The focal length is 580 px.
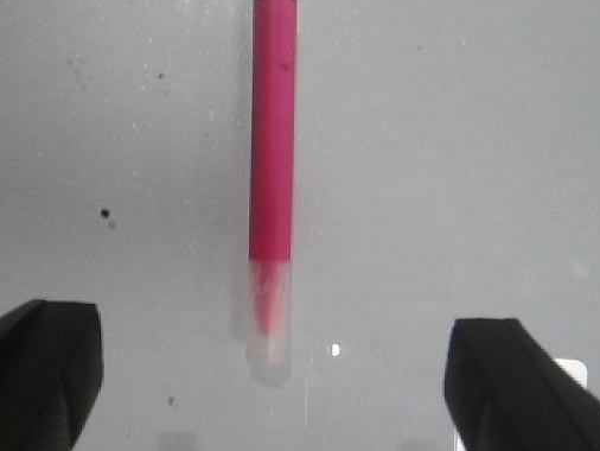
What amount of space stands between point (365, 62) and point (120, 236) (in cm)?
11.5

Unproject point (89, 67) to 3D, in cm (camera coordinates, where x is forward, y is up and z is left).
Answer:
(22.0, 6.0, 8.0)

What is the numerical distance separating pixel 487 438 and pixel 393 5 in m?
0.180

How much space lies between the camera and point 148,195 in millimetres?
220

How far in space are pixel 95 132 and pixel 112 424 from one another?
0.110 metres

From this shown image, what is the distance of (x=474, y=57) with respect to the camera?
0.227 metres

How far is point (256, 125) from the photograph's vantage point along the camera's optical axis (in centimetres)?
20.9

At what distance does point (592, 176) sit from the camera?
0.228 m

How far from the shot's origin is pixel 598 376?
0.745 ft

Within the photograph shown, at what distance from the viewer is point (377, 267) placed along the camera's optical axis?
224mm

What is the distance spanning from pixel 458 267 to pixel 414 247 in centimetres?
1.8

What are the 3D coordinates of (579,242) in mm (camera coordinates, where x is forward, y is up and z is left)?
(227, -7, -107)

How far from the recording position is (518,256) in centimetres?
22.6

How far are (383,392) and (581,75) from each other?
144 millimetres

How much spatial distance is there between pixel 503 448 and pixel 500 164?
0.160 metres

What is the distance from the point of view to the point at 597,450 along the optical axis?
0.251 feet

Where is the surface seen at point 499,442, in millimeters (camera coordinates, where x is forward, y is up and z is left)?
(85, -31, -29)

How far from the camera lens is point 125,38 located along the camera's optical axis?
0.221 m
